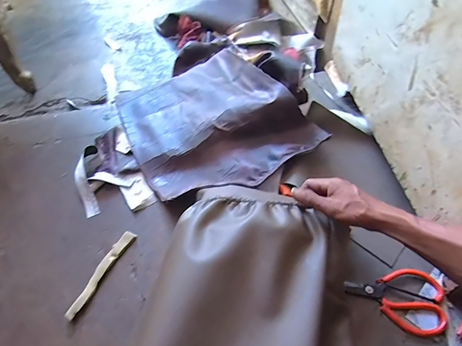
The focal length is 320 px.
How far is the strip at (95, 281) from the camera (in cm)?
60.2
